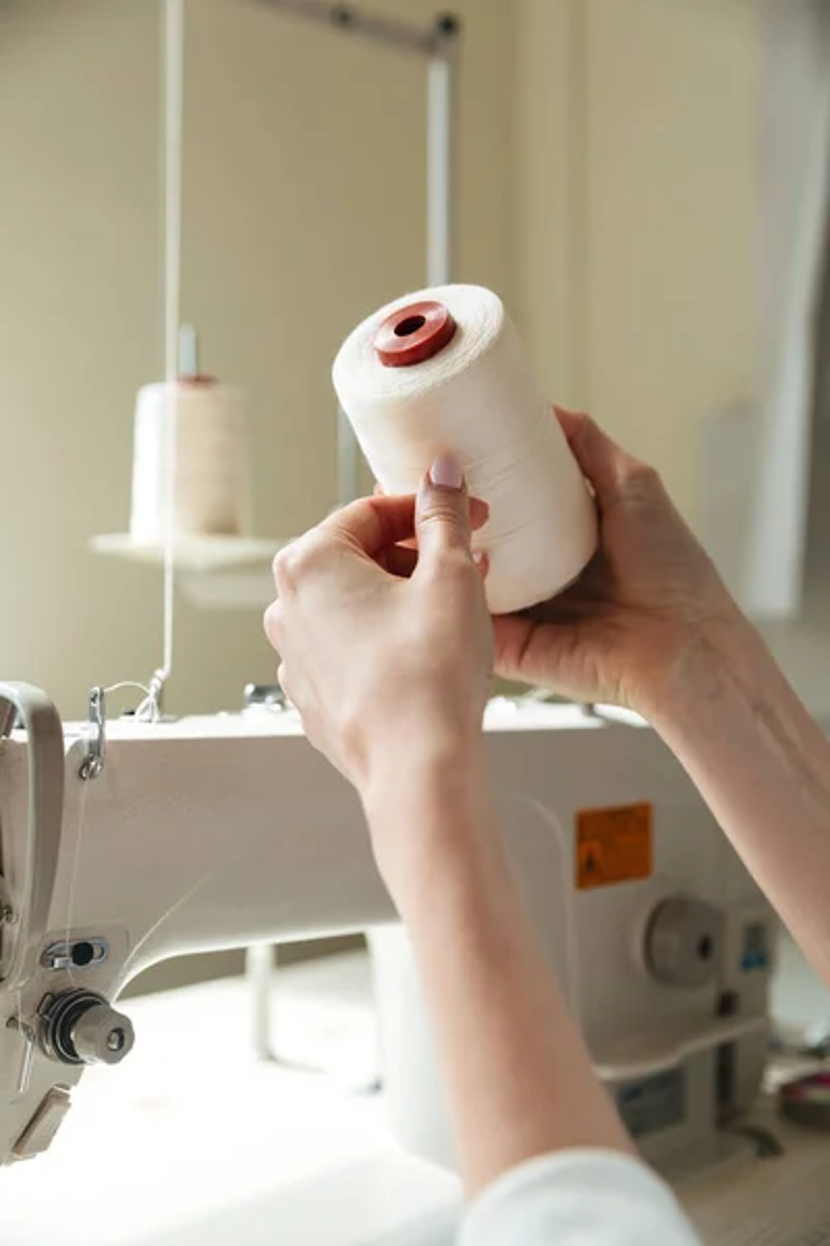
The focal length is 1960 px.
the spool of white thread at x=476, y=422 how wide
1) 9 cm 2) 6 cm 3) 19 cm 4) 13 cm
2)
how far away is the spool of white thread at x=476, y=422 from the camera in this shot
1) 102 cm 2) 67 cm
2)
From where this photo was taken, how far away is the red plastic spool core at x=413, y=335?
1) 68 cm 2) 31 cm 3) 148 cm
1)
Based on this photo, what's the distance between the spool of white thread at x=476, y=422 and the red plastic spool core at x=413, y=335?
1) 2 cm 2) 1 cm 3) 4 cm
3)
